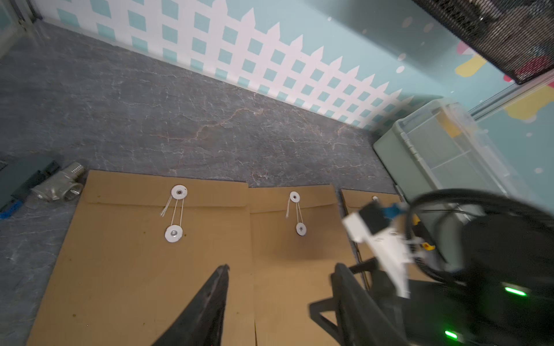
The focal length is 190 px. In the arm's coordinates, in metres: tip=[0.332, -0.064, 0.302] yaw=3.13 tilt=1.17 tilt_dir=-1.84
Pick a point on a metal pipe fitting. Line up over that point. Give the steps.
Metal pipe fitting: at (60, 185)
Going straight down, the gripper lands at: (184, 305)
Gap right in the picture ≈ -0.198 m
Gap up in the picture ≈ 0.125 m
Picture right, in the arm's axes = (cos(yaw), sin(yaw)) = (cos(3.13), sin(3.13)) = (-1.000, 0.012)
Picture up, in the arm's axes = (-sin(yaw), cos(yaw)) = (-0.012, -1.000)
Move = gap right * picture right + gap up * picture up = -0.198 * (-1.000, 0.012) + 0.125 * (-0.012, -1.000) = (0.197, -0.127) m
Goal = tip + move = (0.332, -0.064) + (0.197, -0.127) = (0.529, -0.191) m
Distance to move = sqrt(0.197^2 + (-0.127)^2) = 0.234 m
Lined up already (within 0.02 m)? 0.234 >= 0.02, so no
